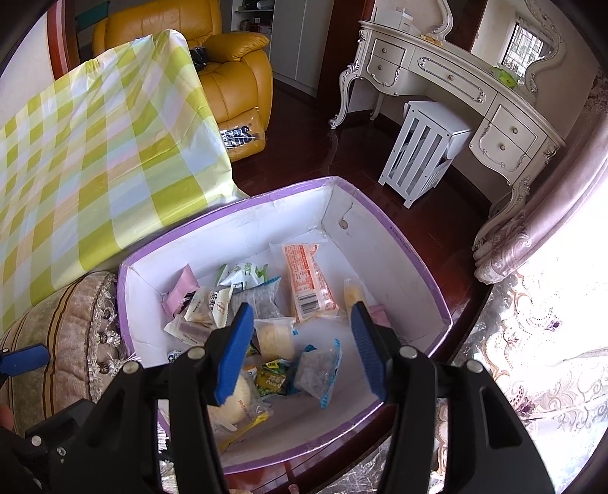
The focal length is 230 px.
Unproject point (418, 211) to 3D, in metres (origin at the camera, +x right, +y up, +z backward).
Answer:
(0.606, 0.208, -1.118)

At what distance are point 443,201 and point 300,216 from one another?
1.231 m

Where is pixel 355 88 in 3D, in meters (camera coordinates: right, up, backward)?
(0.343, 1.071, -1.254)

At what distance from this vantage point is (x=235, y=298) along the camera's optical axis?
0.286m

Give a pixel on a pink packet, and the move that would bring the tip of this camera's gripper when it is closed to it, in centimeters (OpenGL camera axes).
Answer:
(180, 294), offset (-16.0, -2.1, -14.1)

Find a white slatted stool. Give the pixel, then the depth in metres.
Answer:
(422, 148), 0.855 metres

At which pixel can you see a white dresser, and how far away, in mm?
(455, 87), 687 mm

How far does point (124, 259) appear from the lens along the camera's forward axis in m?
0.203

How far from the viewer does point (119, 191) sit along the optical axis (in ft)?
0.719

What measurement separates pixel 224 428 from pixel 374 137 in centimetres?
170.3

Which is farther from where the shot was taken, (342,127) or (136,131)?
(342,127)

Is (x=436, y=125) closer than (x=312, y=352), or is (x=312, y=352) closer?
(x=312, y=352)

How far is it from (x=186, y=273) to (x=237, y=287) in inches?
2.79

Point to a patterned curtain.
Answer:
(532,361)

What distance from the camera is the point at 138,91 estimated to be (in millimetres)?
285

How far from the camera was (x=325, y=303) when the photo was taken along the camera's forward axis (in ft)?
0.918

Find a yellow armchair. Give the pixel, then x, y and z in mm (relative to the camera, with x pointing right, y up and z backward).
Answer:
[236,72], at (-298, 793, -785)

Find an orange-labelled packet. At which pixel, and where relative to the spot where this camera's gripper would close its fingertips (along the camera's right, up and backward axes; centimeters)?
(307, 281), offset (0.5, -0.1, -15.5)

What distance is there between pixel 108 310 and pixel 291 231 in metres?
0.275

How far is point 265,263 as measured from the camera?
348 millimetres

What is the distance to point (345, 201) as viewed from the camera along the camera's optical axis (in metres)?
0.315

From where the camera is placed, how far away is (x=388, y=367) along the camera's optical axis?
7.0 centimetres
